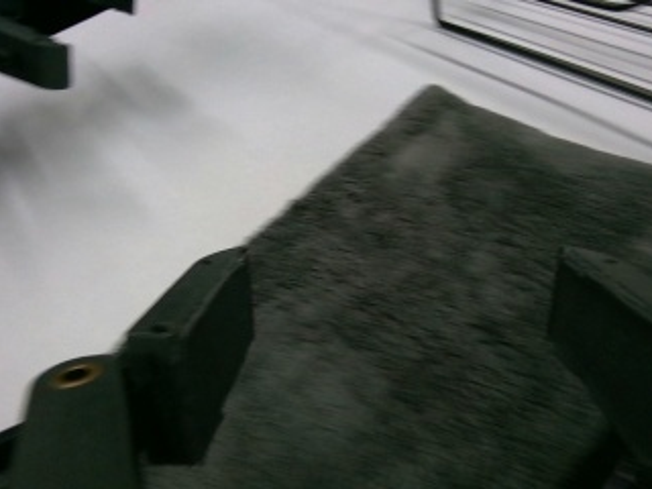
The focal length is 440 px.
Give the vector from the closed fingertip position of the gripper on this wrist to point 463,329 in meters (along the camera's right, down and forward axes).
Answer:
(0.024, 0.017, 0.021)

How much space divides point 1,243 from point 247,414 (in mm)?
194

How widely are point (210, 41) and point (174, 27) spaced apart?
5.4 centimetres

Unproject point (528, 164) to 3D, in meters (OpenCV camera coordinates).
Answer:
(0.077, -0.030, 0.161)

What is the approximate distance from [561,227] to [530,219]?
1.0 centimetres

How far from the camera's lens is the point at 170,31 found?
36.5 cm

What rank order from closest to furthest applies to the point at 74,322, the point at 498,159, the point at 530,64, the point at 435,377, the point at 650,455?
the point at 650,455 → the point at 435,377 → the point at 498,159 → the point at 74,322 → the point at 530,64

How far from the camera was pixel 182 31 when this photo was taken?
36.0 cm

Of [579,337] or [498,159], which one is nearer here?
[579,337]

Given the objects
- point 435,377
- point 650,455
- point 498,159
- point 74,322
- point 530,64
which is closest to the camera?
point 650,455

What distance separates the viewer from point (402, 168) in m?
0.180

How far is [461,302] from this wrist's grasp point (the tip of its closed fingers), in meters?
0.038

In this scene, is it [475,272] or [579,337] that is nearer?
[579,337]

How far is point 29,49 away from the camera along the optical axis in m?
0.202

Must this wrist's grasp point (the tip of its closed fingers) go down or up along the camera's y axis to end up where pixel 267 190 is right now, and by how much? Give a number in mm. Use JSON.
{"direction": "up", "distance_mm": 35}

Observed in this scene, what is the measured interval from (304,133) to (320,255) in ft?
0.343

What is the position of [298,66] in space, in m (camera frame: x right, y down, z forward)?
(-0.017, -0.116, 0.289)

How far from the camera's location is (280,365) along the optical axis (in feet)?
0.462

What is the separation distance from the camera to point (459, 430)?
11.5cm

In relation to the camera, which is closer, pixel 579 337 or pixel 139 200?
pixel 579 337

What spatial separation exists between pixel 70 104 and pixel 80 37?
0.113m

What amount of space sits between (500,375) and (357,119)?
0.163 metres

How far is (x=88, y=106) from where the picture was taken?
318 mm

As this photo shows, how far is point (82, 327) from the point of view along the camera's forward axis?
0.656 feet

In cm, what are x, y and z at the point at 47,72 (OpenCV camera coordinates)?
(-12.4, -7.7, 20.7)

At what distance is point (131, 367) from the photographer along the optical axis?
67 millimetres

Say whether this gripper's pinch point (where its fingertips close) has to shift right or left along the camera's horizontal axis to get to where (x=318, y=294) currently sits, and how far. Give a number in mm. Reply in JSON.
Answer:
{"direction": "left", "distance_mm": 20}
